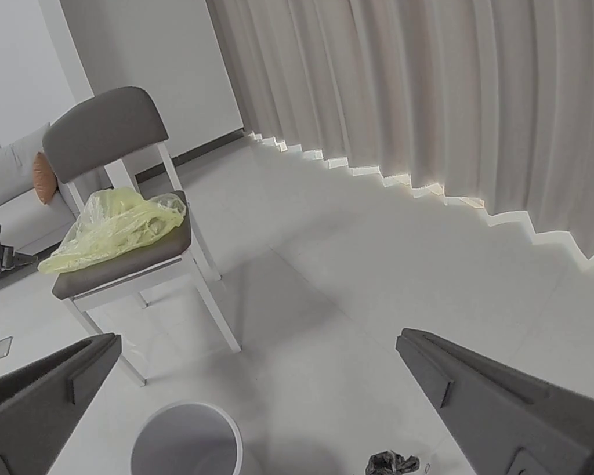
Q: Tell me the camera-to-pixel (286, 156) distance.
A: about 2.13 meters
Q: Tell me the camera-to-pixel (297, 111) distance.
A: about 1.80 meters
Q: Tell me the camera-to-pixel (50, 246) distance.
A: about 1.50 meters
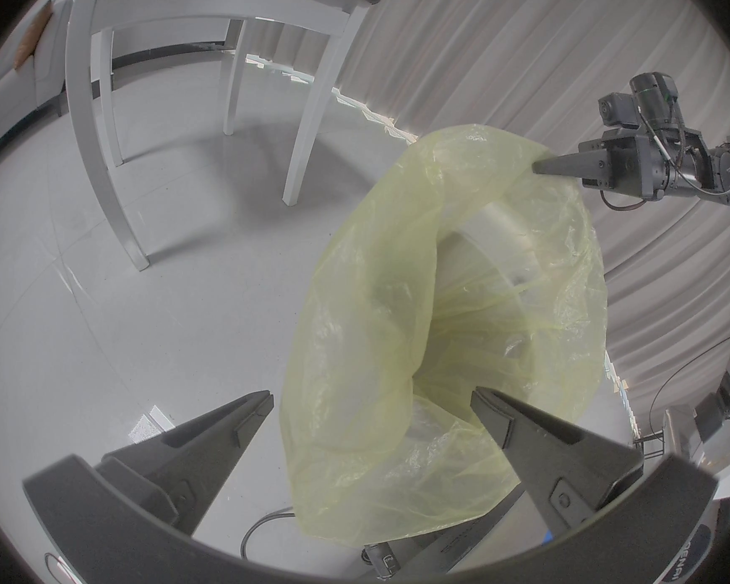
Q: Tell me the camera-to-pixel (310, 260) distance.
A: about 0.43 meters
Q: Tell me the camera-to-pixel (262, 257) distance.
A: about 0.38 meters
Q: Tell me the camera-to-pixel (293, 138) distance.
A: about 0.63 meters
